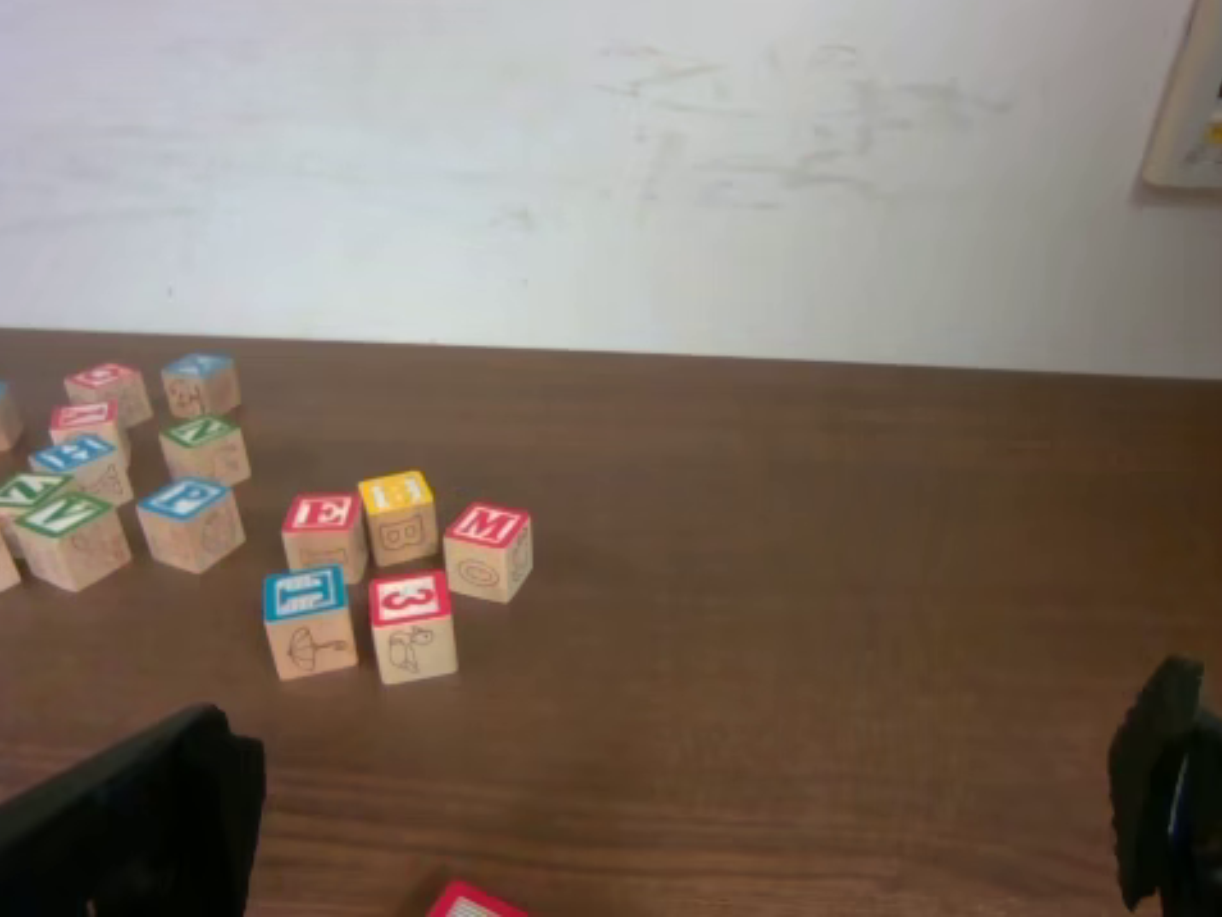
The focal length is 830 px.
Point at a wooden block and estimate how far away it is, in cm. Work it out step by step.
Pixel: (413, 636)
Edges: (406, 577), (418, 676)
Apparent size = sqrt((418 - 406)^2 + (676 - 577)^2) = 100 px
Physical size: about 3.9 cm
Distance from the camera = focal length * physical size / apparent size = 830 * 3.9 / 100 = 32.4 cm
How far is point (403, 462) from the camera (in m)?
0.480
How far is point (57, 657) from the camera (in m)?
0.336
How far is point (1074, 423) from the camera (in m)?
0.558
